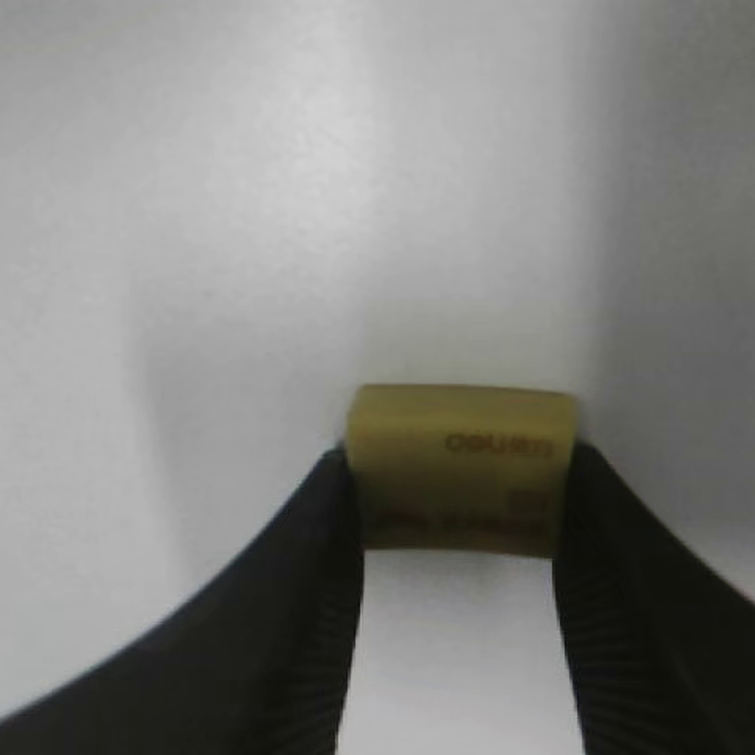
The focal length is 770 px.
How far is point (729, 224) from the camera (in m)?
0.099
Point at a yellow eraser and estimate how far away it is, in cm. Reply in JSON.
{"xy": [460, 433], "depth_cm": 10.5}
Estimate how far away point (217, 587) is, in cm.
8.1
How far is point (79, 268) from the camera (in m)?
0.105
